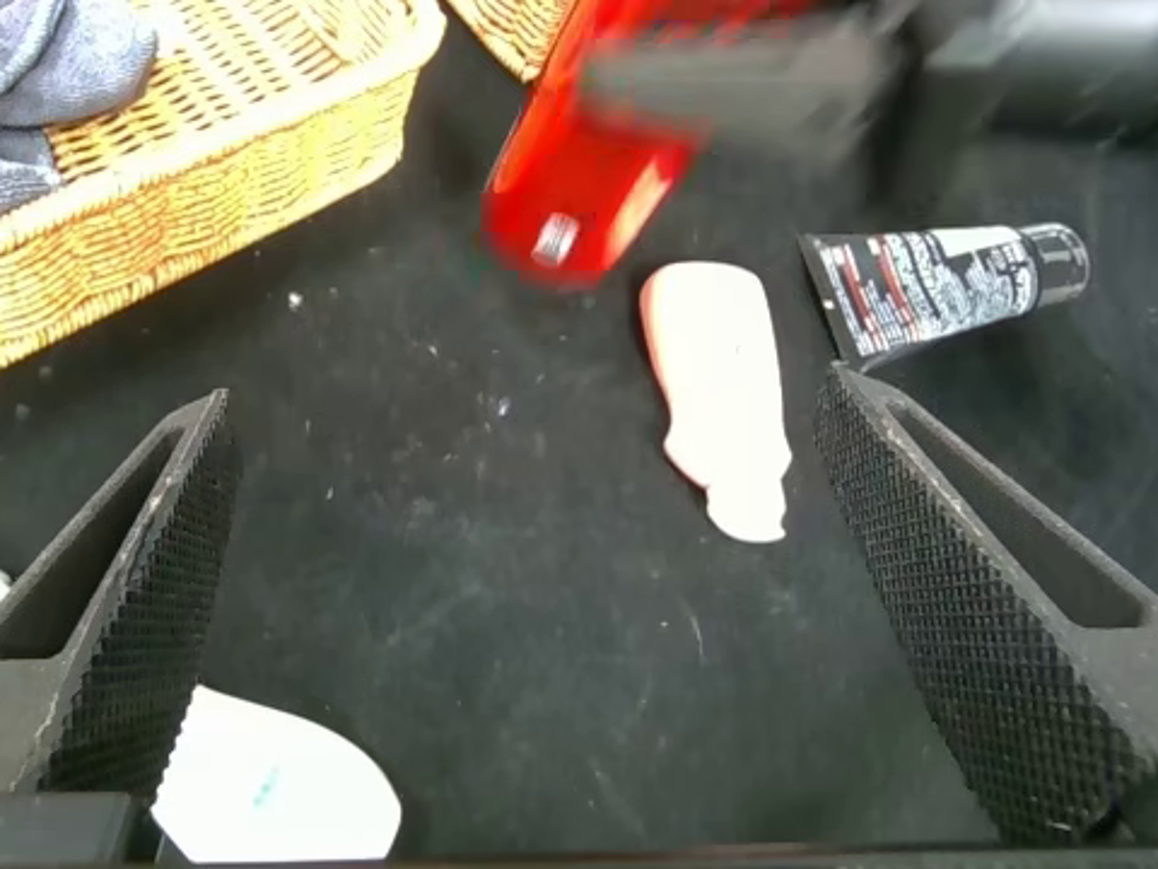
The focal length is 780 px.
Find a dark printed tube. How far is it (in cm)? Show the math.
Location: (944, 273)
Endpoints: (821, 301), (1084, 287)
Size in the image = √((1084 - 821)² + (301 - 287)²) = 263 px
Real size ≈ 12.9 cm
Depth = focal length × real size / size in the image = 780 × 12.9 / 263 = 38.3 cm
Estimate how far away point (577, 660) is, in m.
0.274
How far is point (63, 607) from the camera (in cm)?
8.1
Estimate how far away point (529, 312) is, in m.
0.323
